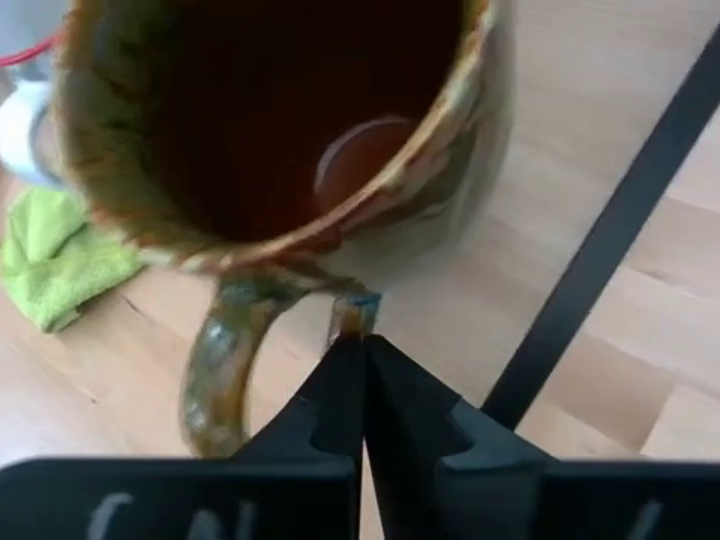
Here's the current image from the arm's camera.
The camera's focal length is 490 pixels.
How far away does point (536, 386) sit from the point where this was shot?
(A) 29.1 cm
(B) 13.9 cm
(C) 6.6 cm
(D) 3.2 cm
B
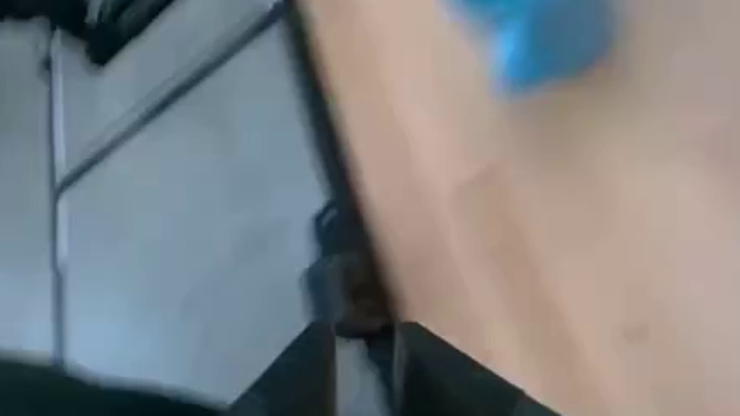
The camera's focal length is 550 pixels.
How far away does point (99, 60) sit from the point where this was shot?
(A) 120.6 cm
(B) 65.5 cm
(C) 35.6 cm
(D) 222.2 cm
B
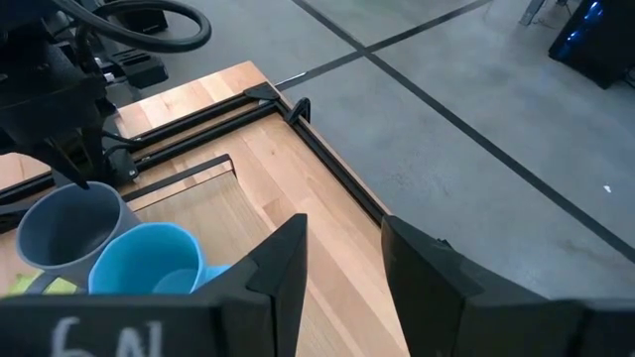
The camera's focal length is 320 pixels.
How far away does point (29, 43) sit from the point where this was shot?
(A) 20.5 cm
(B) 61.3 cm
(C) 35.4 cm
A
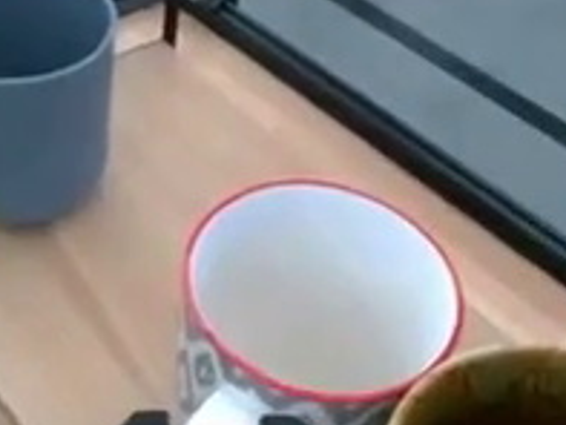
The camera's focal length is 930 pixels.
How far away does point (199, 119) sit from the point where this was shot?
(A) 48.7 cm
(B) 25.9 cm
A
